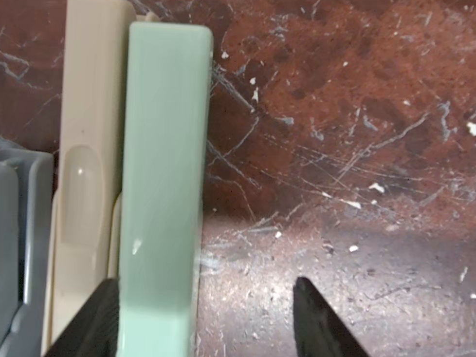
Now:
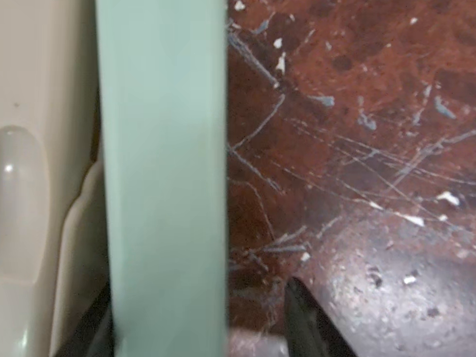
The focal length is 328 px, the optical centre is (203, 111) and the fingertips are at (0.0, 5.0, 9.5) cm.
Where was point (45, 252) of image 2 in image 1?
[101, 230]
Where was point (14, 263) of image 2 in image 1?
[81, 239]
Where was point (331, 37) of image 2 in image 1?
[289, 76]
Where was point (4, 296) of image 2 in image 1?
[74, 262]
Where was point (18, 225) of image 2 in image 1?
[84, 212]
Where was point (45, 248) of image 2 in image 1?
[101, 228]
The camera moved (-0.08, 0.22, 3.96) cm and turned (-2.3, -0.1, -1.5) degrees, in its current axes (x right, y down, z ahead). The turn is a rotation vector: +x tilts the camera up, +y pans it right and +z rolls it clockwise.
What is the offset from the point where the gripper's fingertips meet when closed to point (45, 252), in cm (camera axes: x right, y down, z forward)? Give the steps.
Match in image 1: (101, 230)
Lens distortion: small
With the camera's turn undone = (101, 230) rotated by (2.3, 0.1, 1.5) degrees = (100, 213)
Disparity in x = 100 - 45 = 55 px
Pixels from centre = 100 - 203 = -103 px
Depth = (focal length * move right - pixels from centre * move ahead) / disparity = (328 * (-0.08) - (-103) * 3.96) / 55 = (-26.24 - (-407.88)) / 55 = 381.64 / 55 = 6.9 cm
Right of the camera ~ -3.4 cm
Down from the camera ~ 2.8 cm
From the fingertips = (right, down, depth) - fingertips = (-3.4, 2.8, 6.9) - (0.0, 5.0, 9.5) = (-3.4, -2.2, -2.6) cm
Between the fingers? no
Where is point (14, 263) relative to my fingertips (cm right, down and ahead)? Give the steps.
Match in image 1: (81, 239)
Lens distortion: small
With the camera's turn undone = (81, 239) rotated by (2.3, 0.1, 1.5) degrees = (80, 221)
Disparity in x = 80 - 14 = 66 px
Pixels from centre = 80 - 203 = -123 px
Depth = (focal length * move right - pixels from centre * move ahead) / disparity = (328 * (-0.08) - (-123) * 3.96) / 66 = (-26.24 - (-487.08)) / 66 = 460.84 / 66 = 7.0 cm
Right of the camera ~ -4.0 cm
Down from the camera ~ 3.0 cm
From the fingertips = (right, down, depth) - fingertips = (-4.0, 3.0, 7.0) - (0.0, 5.0, 9.5) = (-4.0, -2.0, -2.5) cm
Between the fingers? no
